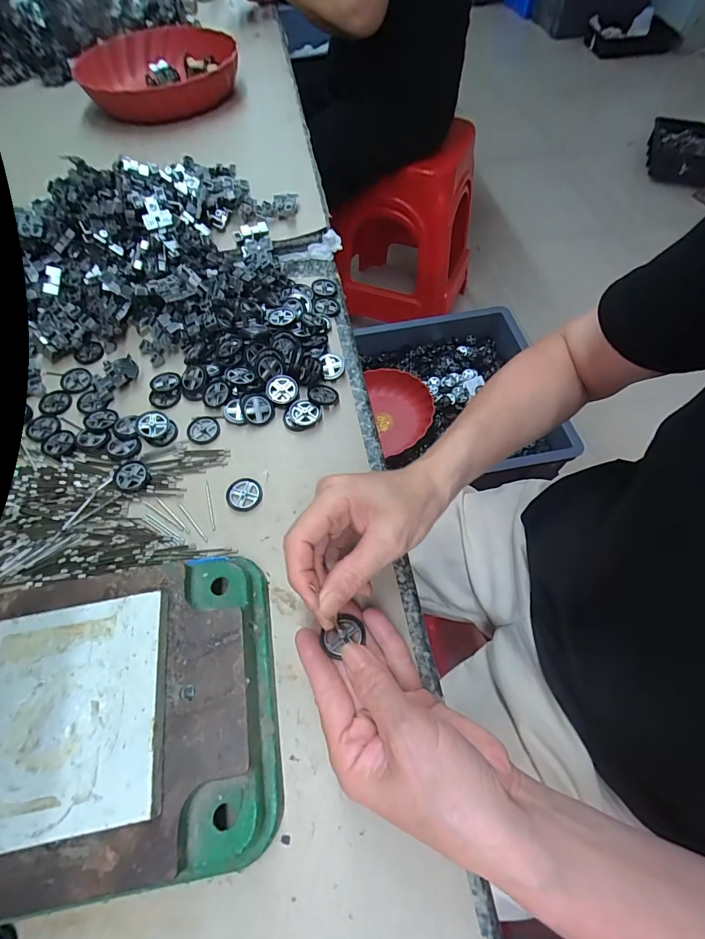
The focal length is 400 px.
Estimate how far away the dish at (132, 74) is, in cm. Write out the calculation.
Opposite edges: (73, 79), (238, 49)
Real span ≈ 26.3 cm
Apparent span = √((238 − 73)² + (79 − 49)²) = 168 px
Depth = focal length × real span ÷ apparent span = 400 × 26.3 ÷ 168 = 62.6 cm
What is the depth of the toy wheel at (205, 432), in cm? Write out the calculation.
Opposite edges: (186, 431), (220, 431)
Real span ≈ 3.0 cm
Apparent span = 220 − 186 = 34 px
Depth = focal length × real span ÷ apparent span = 400 × 3.0 ÷ 34 = 35.3 cm
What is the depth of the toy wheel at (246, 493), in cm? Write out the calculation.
Opposite edges: (225, 495), (262, 495)
Real span ≈ 3.0 cm
Apparent span = 262 − 225 = 37 px
Depth = focal length × real span ÷ apparent span = 400 × 3.0 ÷ 37 = 32.4 cm
